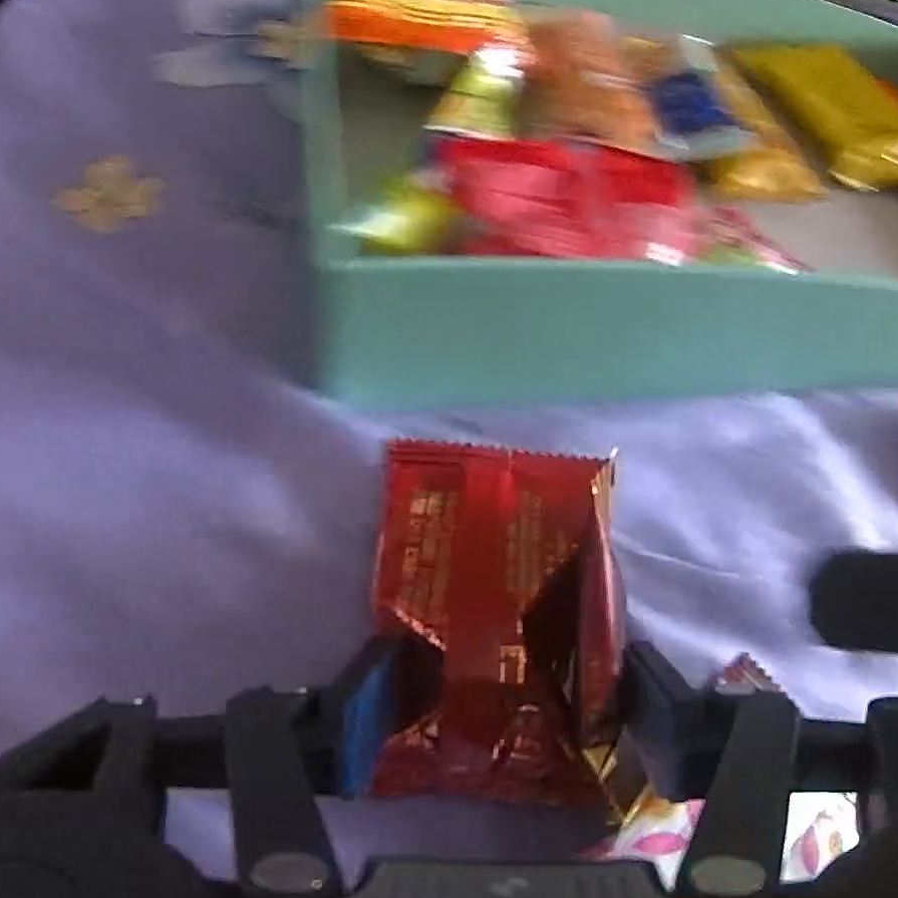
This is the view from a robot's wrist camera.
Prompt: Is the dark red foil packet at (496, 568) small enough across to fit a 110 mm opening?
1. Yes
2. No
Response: 1

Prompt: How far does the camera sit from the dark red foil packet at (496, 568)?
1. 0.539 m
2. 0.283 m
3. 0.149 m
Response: 3

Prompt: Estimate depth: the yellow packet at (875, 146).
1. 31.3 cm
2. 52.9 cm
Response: 1

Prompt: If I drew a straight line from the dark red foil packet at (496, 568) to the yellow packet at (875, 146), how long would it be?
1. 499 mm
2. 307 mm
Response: 2

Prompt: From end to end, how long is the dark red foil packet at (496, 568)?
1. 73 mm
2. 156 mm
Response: 1

